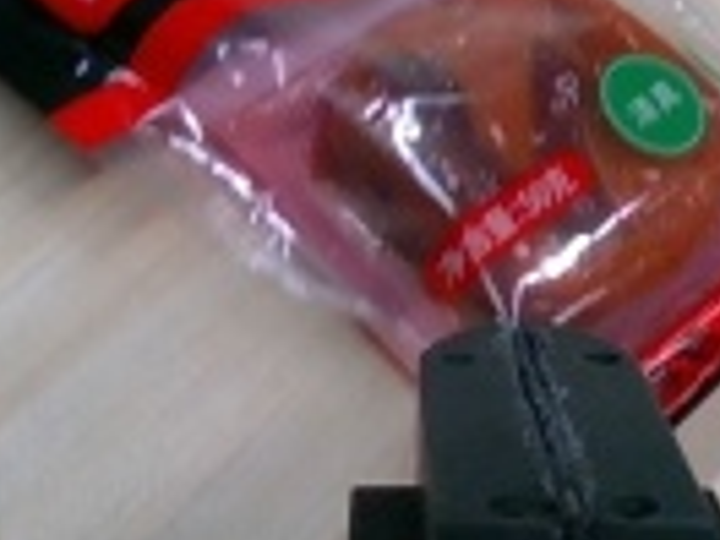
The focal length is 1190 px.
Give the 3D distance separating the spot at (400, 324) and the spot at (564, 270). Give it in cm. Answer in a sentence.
My estimate is 2.4 centimeters.
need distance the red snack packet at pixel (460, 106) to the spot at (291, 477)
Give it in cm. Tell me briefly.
About 5.8 centimeters.
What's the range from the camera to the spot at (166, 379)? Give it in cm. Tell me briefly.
Estimated at 17.0 centimeters.
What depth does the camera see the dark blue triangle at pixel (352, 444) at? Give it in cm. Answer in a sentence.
I don't see any dark blue triangle in this image.
